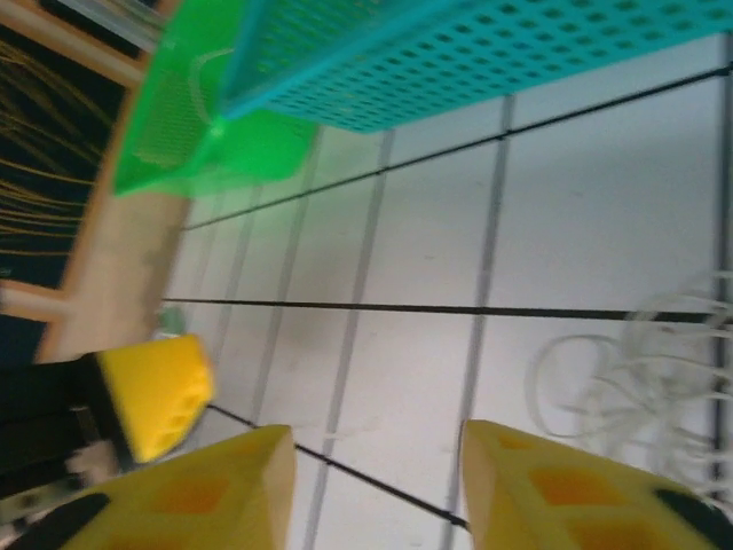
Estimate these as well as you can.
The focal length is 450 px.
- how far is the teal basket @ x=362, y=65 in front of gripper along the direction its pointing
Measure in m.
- Still 0.180 metres.
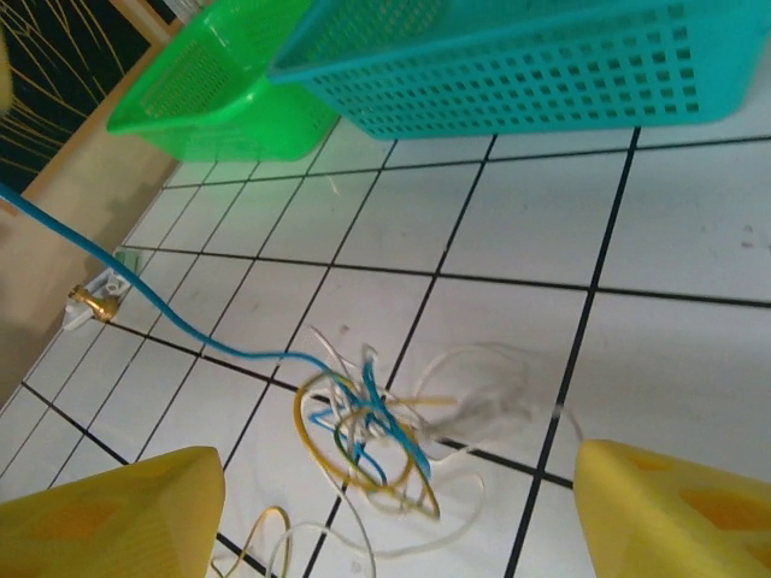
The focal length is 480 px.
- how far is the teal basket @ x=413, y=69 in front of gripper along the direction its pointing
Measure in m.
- Still 0.272 metres.
